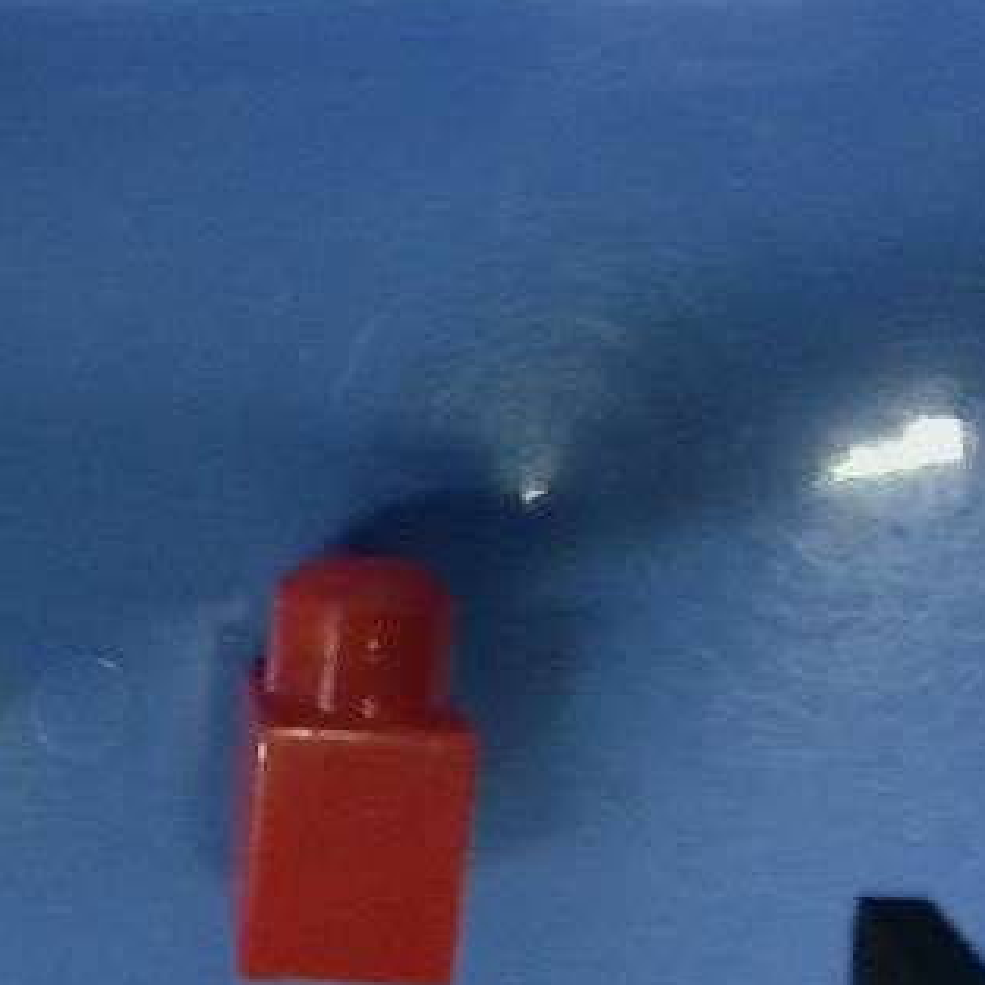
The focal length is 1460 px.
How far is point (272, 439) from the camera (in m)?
0.23
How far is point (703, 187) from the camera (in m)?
0.23
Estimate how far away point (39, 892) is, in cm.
23.4
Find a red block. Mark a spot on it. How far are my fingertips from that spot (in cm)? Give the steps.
Where the fingertips would meet: pixel (419, 922), depth ≈ 16.0 cm
Red block: pixel (357, 747), depth ≈ 20.7 cm
Forward = object depth - fingertip depth = 20.7 - 16.0 = 4.7 cm
Right of the fingertips ≈ -0.5 cm
Down from the fingertips ≈ -0.8 cm
Distance = √(forward² + right² + down²) = √(4.7² + (-0.5)² + (-0.8)²) = 4.8 cm
